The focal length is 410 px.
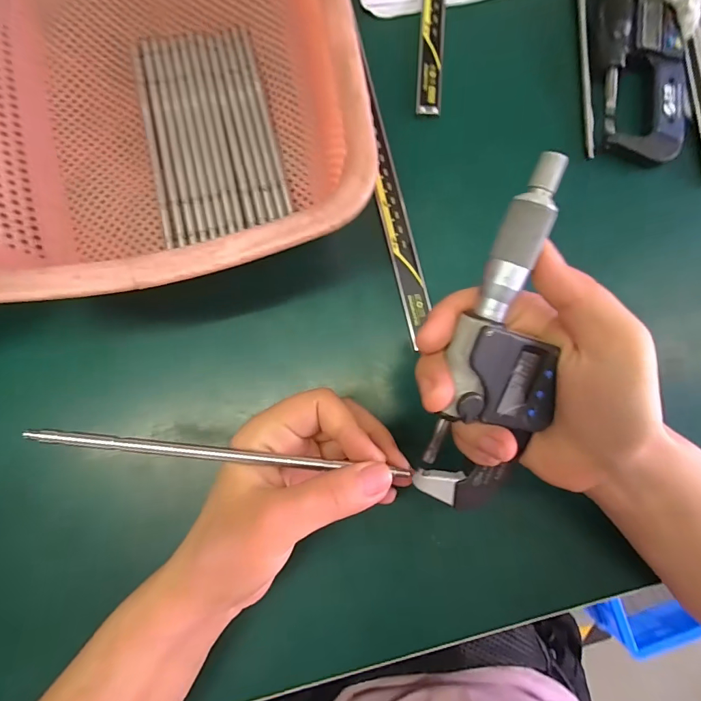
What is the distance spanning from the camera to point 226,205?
0.26 m

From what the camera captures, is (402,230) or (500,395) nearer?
(500,395)

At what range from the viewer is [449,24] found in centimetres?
28.7

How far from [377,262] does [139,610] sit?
0.704ft

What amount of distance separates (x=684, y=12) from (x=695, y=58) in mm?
29

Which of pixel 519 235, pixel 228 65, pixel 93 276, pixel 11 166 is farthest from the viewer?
pixel 228 65

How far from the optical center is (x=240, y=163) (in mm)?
266

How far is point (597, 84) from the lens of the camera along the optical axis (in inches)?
10.62

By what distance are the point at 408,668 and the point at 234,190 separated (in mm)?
361

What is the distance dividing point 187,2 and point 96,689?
393 mm

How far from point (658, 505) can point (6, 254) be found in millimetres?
349

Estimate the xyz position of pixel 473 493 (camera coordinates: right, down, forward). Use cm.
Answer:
(6.1, 7.1, 20.2)

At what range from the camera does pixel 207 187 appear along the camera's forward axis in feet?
0.87

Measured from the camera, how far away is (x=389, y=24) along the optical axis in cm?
28.7

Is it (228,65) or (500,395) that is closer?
(500,395)

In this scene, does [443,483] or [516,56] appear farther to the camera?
[516,56]

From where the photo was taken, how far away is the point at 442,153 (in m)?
0.28

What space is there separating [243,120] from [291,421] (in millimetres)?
202

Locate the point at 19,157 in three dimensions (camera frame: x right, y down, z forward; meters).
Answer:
(-0.199, -0.116, 0.259)

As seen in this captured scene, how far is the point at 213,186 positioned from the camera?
0.27m

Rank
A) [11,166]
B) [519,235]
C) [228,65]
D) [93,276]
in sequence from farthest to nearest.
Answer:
1. [228,65]
2. [11,166]
3. [93,276]
4. [519,235]

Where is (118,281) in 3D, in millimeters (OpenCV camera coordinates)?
(-103, -31, 189)

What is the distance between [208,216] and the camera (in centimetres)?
26.2
